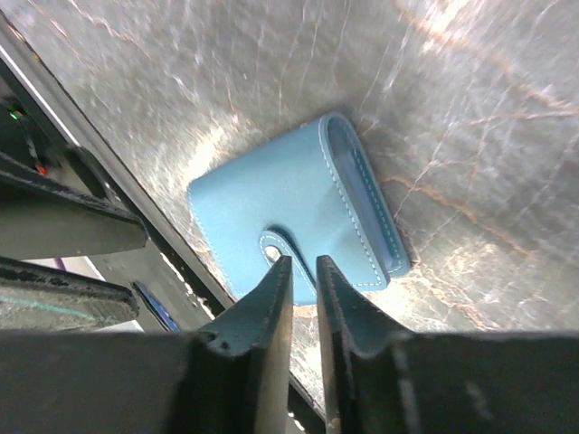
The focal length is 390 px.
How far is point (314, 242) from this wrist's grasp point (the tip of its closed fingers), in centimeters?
2.4

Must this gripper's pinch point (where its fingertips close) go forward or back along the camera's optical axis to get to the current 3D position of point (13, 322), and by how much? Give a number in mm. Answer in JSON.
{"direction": "back", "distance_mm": 44}

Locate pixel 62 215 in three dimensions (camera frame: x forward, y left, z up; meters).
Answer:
(0.131, 0.074, 0.000)

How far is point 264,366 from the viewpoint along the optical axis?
0.062 m

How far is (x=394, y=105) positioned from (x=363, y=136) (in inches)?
0.73

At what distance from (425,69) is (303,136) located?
5.2 centimetres

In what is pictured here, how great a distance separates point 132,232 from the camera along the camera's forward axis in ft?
0.469

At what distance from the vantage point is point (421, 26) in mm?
129

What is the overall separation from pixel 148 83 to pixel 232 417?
8.66 inches

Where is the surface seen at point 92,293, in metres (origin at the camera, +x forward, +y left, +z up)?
(0.115, 0.056, -0.022)

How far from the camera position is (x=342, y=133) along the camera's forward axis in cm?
15.5

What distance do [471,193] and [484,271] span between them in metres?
0.032

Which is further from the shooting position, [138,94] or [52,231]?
[138,94]

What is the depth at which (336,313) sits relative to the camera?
8.8cm

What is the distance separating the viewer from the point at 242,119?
197mm

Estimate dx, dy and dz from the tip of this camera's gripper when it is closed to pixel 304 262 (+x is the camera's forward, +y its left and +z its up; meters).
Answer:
(0.032, -0.001, -0.004)

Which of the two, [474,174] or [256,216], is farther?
[256,216]

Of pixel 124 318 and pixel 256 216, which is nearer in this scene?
pixel 124 318

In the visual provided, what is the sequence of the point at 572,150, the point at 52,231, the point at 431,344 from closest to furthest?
the point at 431,344, the point at 572,150, the point at 52,231

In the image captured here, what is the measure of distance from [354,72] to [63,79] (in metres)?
0.243

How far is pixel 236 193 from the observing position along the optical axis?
19.3 centimetres

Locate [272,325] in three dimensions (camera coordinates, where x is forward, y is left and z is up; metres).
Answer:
(0.082, 0.003, -0.023)

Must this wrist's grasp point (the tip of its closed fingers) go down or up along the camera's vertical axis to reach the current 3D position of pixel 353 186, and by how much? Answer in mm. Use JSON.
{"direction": "up", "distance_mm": 30}

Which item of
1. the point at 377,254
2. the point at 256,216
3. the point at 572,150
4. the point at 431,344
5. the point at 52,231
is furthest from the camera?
the point at 256,216

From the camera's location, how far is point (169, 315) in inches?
13.06

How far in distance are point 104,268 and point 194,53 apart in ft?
0.823

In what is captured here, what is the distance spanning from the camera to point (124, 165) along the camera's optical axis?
0.947 ft
